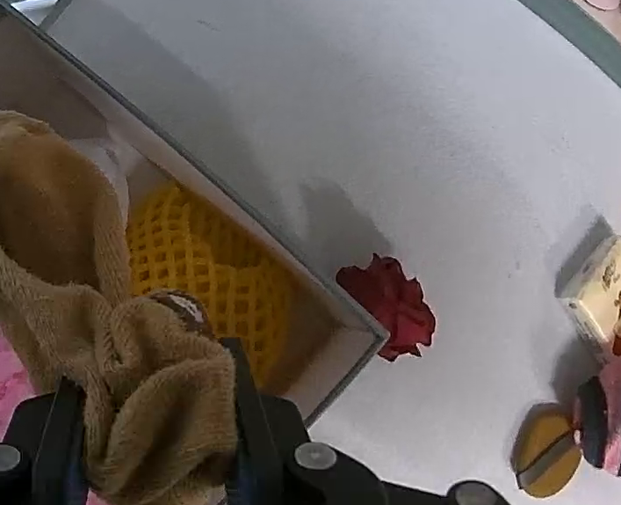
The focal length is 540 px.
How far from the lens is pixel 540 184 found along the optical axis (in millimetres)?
301

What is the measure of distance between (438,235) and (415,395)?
8.5 cm

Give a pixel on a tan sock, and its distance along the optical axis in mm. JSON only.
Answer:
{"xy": [71, 271], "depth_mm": 120}

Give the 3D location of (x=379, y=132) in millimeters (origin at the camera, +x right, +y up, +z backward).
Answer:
(39, 64, -291)

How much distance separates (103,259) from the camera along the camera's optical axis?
12.0cm

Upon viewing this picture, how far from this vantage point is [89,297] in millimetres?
104

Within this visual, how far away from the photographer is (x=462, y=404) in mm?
282

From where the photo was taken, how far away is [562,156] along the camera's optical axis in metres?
0.31

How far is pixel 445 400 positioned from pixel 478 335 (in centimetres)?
3.8

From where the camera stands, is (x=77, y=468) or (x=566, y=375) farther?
(x=566, y=375)

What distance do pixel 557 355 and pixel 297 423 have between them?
0.818ft

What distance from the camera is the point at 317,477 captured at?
3.13 inches

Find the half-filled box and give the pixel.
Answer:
(352, 334)

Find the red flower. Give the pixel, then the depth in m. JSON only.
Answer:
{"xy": [396, 306], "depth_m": 0.246}

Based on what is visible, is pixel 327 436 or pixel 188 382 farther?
pixel 327 436

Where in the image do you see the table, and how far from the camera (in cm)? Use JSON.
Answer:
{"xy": [343, 42], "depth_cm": 29.5}

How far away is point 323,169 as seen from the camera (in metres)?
0.28

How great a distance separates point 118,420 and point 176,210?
164 millimetres

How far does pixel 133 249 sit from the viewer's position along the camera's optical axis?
23.2 cm

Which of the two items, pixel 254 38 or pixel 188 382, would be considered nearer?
pixel 188 382

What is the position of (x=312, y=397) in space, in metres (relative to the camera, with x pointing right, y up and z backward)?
(0.002, -0.052, -0.193)
